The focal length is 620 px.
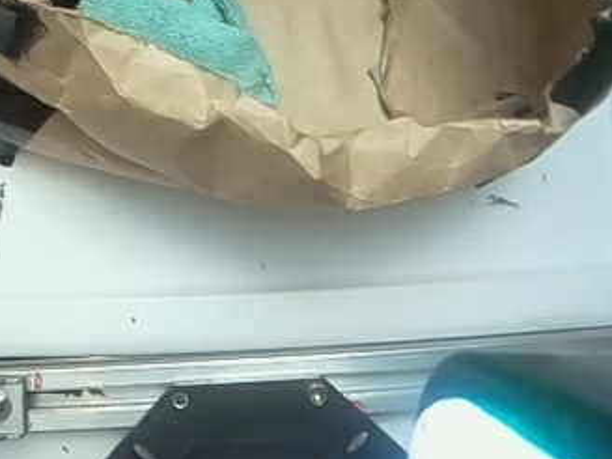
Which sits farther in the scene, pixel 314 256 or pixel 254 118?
pixel 314 256

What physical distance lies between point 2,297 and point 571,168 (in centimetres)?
28.2

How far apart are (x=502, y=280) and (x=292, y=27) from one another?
0.16m

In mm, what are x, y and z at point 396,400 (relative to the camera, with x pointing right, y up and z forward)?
(42, -80, 306)

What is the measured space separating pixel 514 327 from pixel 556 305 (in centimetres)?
2.4

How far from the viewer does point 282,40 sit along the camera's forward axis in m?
0.30

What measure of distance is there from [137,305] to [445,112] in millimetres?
173

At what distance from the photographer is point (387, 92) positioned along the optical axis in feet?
1.00

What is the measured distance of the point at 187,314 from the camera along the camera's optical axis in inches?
11.37

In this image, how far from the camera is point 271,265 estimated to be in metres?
0.30

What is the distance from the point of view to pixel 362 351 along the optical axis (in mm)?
304

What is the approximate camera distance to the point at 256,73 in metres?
0.28

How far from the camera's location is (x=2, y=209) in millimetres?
275

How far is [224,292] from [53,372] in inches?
3.55

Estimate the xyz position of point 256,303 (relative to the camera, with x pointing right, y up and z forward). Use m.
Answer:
(-0.022, -0.035, 0.295)

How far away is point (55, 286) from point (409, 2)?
0.22 meters

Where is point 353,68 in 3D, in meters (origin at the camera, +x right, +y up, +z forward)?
(0.024, 0.078, 0.305)

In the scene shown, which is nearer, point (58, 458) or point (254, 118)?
point (254, 118)

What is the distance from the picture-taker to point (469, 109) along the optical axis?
1.024ft

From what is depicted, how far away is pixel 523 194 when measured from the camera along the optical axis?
32.0cm
